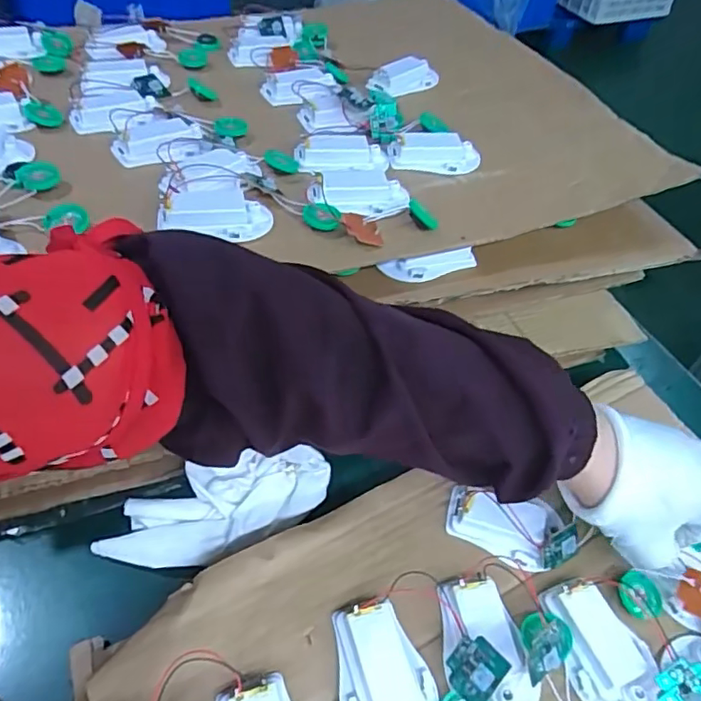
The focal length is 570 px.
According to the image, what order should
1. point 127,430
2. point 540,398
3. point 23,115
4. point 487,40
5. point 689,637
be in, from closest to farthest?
point 127,430, point 540,398, point 689,637, point 23,115, point 487,40

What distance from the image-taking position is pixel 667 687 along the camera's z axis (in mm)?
301

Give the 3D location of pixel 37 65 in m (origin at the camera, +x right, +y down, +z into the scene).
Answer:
(-0.301, -0.273, 0.558)

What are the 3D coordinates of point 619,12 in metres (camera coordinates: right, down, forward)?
(1.096, -1.373, 2.327)

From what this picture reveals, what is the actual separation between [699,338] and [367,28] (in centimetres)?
112.4

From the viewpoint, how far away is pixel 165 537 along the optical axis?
386 mm

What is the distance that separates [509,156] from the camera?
0.52 meters

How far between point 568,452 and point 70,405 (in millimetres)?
233

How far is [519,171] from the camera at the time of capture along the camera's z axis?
497 millimetres

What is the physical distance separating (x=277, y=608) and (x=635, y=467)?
21.9 cm

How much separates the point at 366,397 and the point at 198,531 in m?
0.20

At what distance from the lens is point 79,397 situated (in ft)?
0.70

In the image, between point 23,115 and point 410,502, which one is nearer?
point 410,502

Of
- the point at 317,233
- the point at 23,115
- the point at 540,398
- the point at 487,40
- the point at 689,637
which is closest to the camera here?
the point at 540,398

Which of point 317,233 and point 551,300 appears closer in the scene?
point 317,233

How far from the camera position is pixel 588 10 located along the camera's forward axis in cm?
229.7

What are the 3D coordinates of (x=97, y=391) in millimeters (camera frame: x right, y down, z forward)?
(-96, 16, 217)

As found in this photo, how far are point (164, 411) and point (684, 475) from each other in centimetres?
27.2

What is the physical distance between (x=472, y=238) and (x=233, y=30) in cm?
40.3

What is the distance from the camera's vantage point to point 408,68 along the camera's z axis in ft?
1.88

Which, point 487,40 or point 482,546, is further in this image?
point 487,40

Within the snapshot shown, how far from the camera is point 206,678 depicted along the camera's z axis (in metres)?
0.31

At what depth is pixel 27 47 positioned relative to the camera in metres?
0.58
